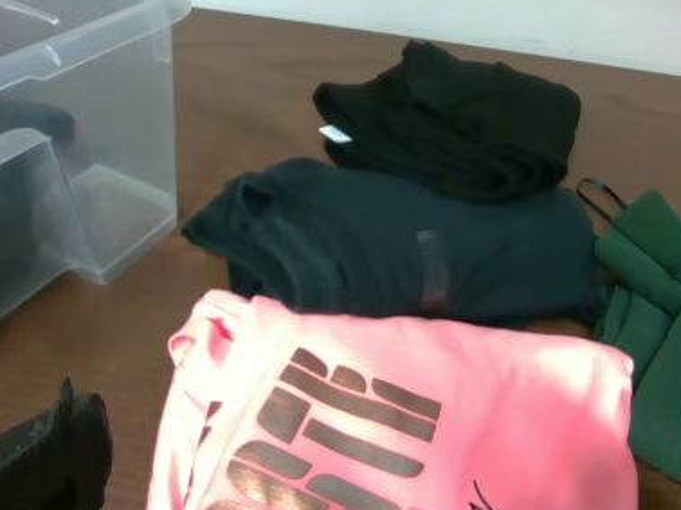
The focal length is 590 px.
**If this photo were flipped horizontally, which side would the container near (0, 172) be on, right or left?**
right

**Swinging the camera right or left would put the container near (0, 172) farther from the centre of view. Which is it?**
right

